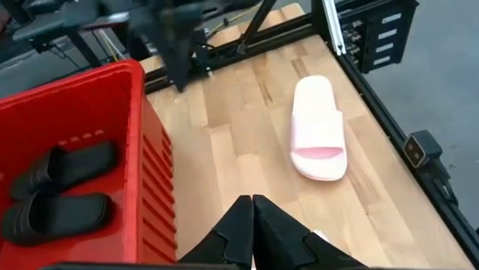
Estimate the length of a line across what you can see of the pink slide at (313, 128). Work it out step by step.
Physical size ~ 8.7 cm
Edges: (292, 128), (342, 128)
Size in pixels = 342 - 292 = 50 px
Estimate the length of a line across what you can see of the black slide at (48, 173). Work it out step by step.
Physical size ~ 27.0 cm
Edges: (11, 190), (115, 144)
Size in pixels = sqrt((115 - 11)**2 + (190 - 144)**2) = 114 px
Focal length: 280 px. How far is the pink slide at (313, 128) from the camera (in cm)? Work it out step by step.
Depth = focal length * physical size / size in pixels = 280 * 8.7 / 50 = 48.7 cm
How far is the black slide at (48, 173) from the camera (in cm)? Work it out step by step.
Depth = focal length * physical size / size in pixels = 280 * 27.0 / 114 = 66.3 cm
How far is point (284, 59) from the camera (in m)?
0.727
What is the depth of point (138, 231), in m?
0.344
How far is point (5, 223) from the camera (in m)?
0.609
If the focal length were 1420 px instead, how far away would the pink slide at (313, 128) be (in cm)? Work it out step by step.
Depth = focal length * physical size / size in pixels = 1420 * 8.7 / 50 = 247.1 cm
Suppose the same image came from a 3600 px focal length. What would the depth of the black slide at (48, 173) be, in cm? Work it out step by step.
Depth = focal length * physical size / size in pixels = 3600 * 27.0 / 114 = 852.6 cm
